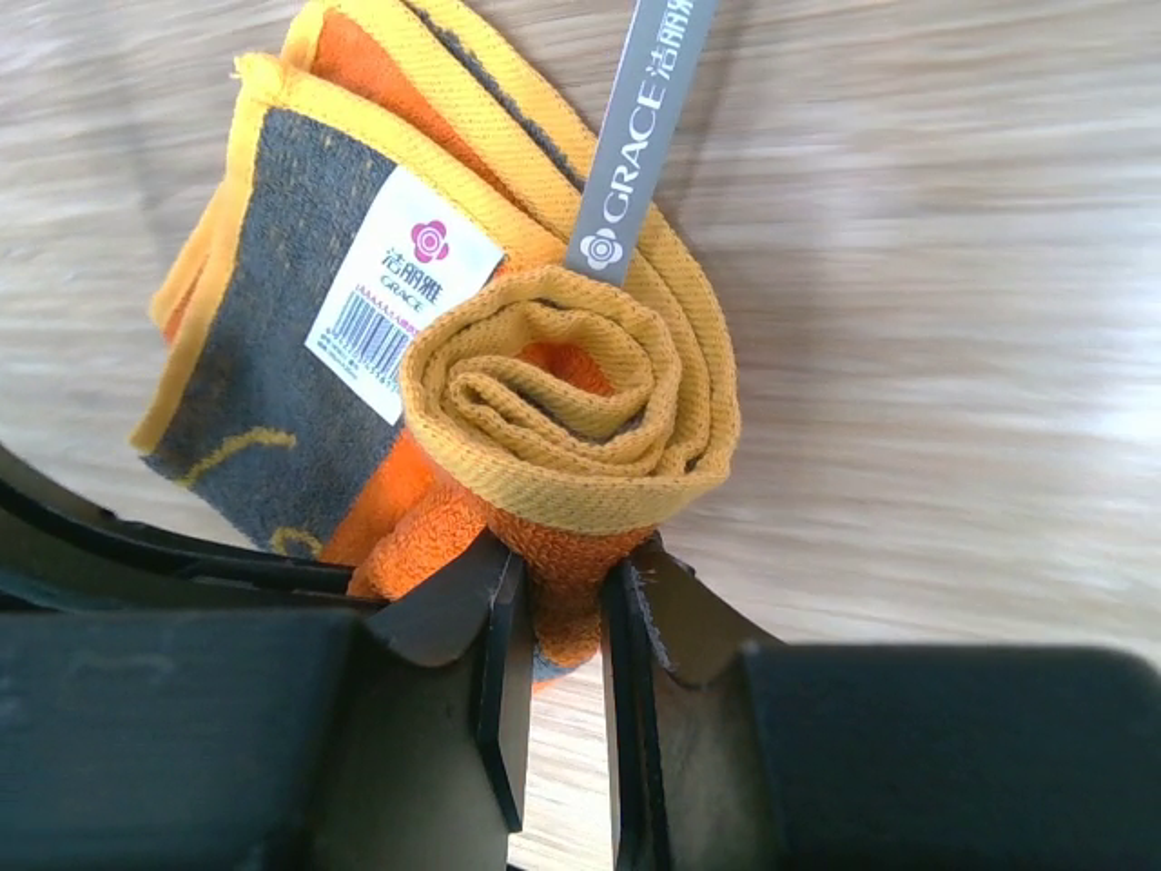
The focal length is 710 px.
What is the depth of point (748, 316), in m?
0.144
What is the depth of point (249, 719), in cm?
3.2
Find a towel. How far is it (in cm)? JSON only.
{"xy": [570, 400], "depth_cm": 12.2}
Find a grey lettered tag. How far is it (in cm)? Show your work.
Pixel: (672, 28)
Opposite edges: (603, 122), (668, 144)
Apparent size = √((668 - 603)² + (144 - 122)²) = 69 px
Actual size ≈ 1.2 cm
Depth = focal length · actual size / apparent size = 710 · 1.2 / 69 = 12.3 cm
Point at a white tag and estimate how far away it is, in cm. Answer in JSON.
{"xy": [418, 258], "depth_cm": 15.6}
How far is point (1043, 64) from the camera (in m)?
0.113
